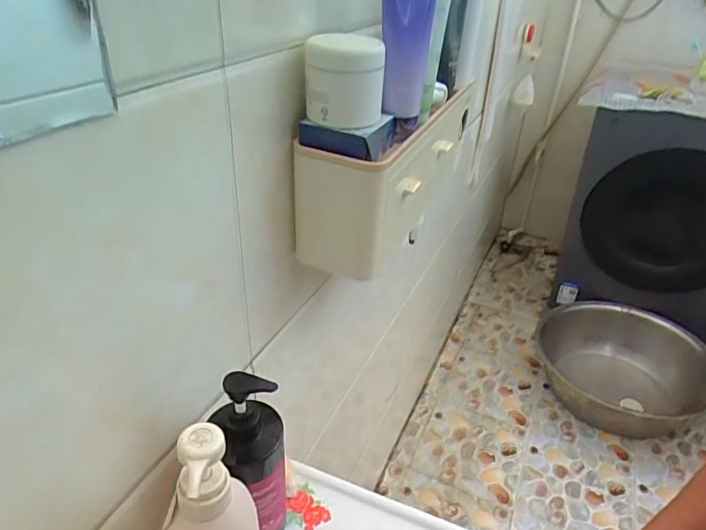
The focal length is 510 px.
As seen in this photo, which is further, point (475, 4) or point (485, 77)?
point (485, 77)

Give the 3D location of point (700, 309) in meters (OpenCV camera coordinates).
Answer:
(1.269, 0.162, 1.855)

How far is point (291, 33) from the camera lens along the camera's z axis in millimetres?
526

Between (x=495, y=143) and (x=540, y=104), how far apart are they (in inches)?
23.09

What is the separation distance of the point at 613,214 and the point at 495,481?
1025 mm

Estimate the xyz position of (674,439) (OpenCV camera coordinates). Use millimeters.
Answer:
(1022, 556, 1617)

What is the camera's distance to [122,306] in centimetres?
34.6

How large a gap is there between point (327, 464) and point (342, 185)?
112.7 centimetres

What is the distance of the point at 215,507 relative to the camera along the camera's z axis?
0.338m

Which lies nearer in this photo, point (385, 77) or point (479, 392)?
point (385, 77)

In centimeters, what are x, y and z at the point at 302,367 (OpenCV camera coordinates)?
(-18.5, 37.5, 186.5)

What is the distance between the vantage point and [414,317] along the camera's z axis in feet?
6.186

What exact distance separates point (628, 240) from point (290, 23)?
5.747 ft

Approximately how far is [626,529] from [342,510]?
1152mm

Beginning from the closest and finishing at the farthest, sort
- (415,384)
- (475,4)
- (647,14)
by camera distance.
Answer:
(475,4) → (415,384) → (647,14)

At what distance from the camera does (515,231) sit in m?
2.823

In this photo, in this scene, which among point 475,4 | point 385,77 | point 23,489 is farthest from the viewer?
point 475,4

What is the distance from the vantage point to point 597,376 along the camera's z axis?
5.948 ft

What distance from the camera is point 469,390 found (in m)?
1.792

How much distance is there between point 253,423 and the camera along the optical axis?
41.2 cm

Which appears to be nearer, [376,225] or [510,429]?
[376,225]

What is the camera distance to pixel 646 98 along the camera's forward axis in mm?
1733

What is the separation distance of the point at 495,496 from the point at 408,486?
0.247 metres
